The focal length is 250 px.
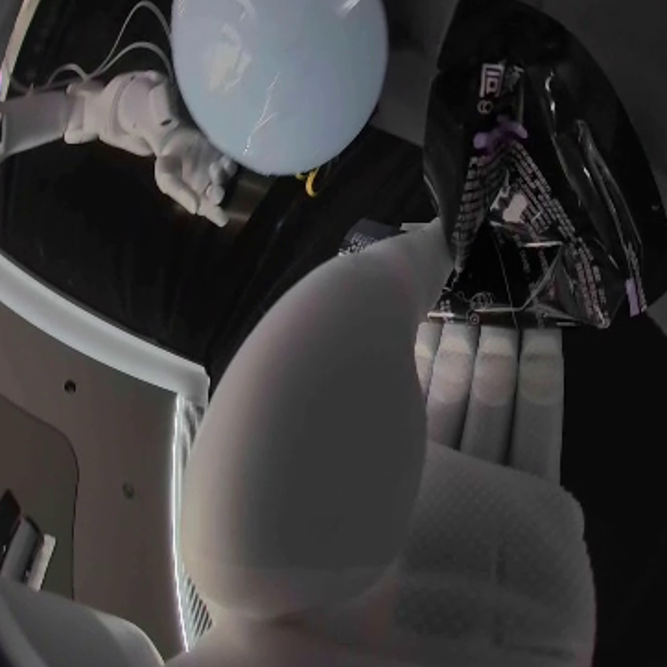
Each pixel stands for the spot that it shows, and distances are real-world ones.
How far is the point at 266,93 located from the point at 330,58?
46mm

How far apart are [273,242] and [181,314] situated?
2.577ft

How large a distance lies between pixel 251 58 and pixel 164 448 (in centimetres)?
174.6

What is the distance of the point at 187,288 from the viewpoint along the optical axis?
1.420 m

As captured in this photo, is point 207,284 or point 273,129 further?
point 207,284

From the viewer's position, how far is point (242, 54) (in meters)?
0.113

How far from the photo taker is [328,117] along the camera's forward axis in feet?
0.494

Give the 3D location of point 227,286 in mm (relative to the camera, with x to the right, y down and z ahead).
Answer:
(-668, -227, 1488)

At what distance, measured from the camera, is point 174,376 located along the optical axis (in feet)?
5.329

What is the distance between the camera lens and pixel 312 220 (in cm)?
111.1

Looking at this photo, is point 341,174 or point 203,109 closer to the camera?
point 203,109

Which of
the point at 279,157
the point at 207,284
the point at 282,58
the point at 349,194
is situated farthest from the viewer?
the point at 207,284

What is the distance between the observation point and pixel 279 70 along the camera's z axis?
120 millimetres

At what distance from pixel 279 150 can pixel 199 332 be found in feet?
5.757

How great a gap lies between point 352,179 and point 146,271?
126.9 cm

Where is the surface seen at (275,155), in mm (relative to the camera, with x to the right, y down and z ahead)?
(-48, -109, 172)

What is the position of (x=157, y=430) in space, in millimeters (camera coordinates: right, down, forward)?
(-1131, 501, 1354)

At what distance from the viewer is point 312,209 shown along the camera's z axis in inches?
44.19

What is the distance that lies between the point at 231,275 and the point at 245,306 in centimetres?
18.0

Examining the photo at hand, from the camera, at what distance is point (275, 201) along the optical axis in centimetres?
124.9

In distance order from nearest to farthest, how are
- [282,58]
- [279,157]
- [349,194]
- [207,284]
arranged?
[282,58], [279,157], [349,194], [207,284]

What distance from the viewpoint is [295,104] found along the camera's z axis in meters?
0.137

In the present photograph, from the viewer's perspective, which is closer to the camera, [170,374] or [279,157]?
[279,157]
